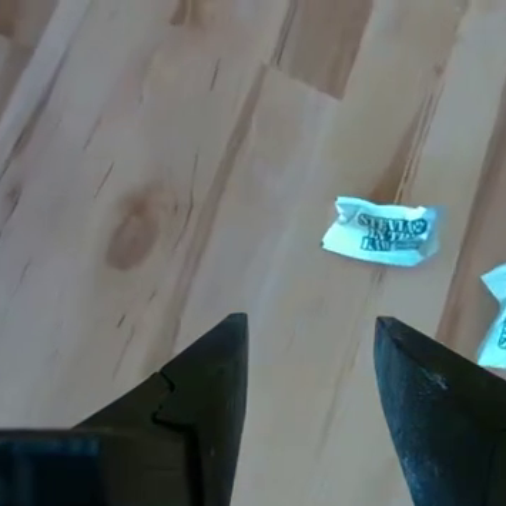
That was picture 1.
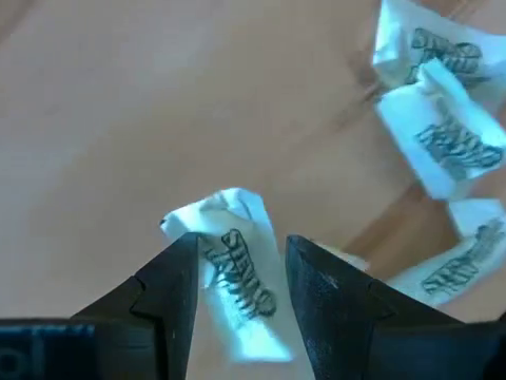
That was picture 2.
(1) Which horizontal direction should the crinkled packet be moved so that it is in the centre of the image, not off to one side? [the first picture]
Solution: left
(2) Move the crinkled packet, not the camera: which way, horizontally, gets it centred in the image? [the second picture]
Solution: left
